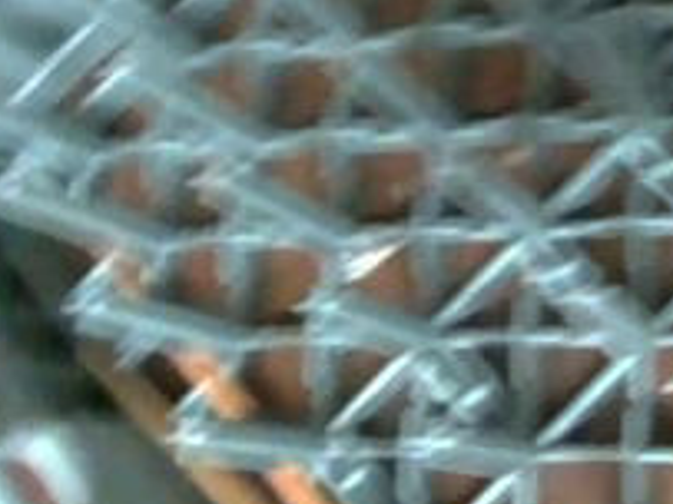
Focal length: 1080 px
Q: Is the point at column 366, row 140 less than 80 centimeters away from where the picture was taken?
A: Yes.
